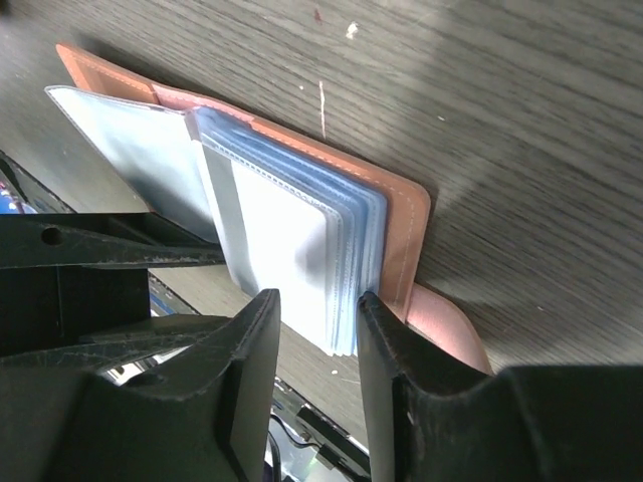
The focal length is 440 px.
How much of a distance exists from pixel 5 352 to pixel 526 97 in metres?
0.219

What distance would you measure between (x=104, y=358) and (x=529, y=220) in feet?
0.588

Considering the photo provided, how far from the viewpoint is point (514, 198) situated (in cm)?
9.4

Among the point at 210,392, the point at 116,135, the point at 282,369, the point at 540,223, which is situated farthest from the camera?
the point at 282,369

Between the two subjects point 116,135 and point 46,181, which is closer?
point 116,135

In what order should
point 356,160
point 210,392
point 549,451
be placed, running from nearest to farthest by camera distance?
point 549,451, point 210,392, point 356,160

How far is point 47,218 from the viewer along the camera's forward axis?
7.60 inches

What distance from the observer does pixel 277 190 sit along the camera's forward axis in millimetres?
127

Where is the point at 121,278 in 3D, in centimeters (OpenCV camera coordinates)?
(-10.6, 2.0, 22.9)

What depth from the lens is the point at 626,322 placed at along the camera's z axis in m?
0.097

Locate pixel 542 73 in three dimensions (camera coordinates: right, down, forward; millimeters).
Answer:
(38, -29, 74)

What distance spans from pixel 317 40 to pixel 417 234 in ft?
0.178

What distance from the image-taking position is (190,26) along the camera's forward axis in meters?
0.124

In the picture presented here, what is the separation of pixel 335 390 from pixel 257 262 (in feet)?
0.449

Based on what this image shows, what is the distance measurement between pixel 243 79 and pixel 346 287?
0.230 feet

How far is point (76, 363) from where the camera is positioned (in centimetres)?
18.5

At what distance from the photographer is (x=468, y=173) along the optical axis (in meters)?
0.097

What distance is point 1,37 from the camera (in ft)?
0.740

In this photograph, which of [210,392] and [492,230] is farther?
[492,230]

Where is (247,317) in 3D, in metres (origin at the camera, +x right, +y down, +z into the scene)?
(-0.019, 0.020, 0.114)

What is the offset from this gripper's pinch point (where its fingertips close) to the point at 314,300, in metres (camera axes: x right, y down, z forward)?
(0.000, 0.002, 0.009)

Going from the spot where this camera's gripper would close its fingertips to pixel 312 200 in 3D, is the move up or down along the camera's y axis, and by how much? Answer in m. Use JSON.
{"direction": "up", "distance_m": 0.031}

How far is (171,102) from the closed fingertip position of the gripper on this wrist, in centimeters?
8.4

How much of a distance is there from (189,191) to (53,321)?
0.094 m

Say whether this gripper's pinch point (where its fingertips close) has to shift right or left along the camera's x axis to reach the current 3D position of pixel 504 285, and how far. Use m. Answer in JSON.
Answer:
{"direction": "right", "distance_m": 0.050}

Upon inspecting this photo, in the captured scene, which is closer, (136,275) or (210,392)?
(210,392)

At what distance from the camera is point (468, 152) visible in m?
0.093
